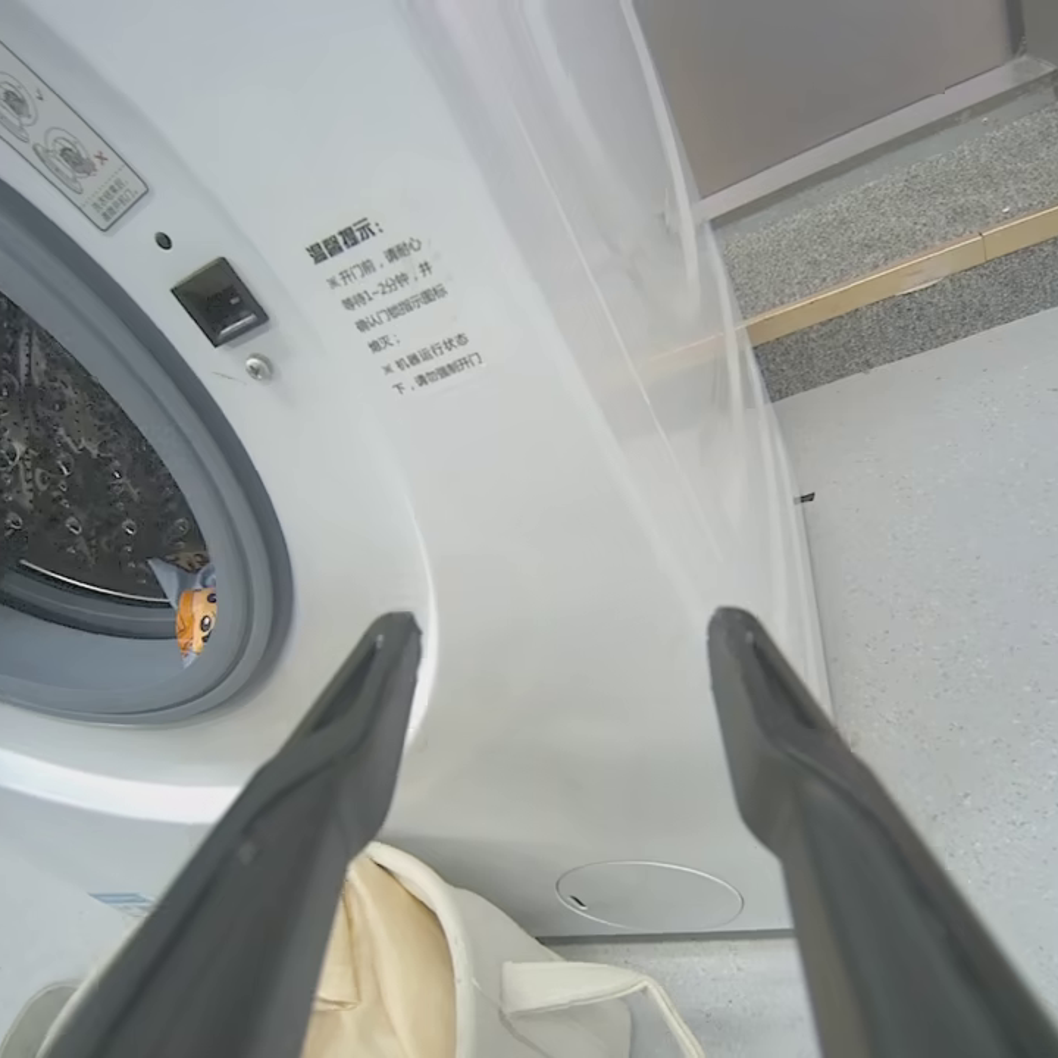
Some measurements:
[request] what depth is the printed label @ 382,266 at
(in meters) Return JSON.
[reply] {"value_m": 0.186}
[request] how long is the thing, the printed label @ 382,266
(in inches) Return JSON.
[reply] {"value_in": 1.9}
